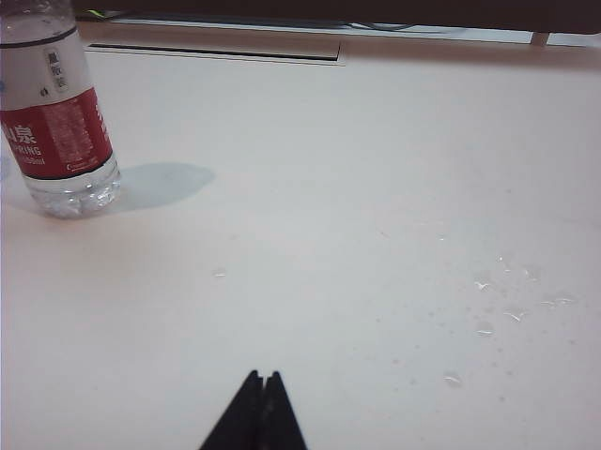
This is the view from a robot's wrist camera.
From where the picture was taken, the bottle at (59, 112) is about 10.9 inches away.
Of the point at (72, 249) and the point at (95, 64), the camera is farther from the point at (95, 64).
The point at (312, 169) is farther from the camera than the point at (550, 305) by 4.8 inches.
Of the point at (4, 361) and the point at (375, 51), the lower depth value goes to the point at (4, 361).
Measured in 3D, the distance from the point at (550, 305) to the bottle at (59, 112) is 13.1 inches.
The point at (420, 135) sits 17.4 inches from the camera.
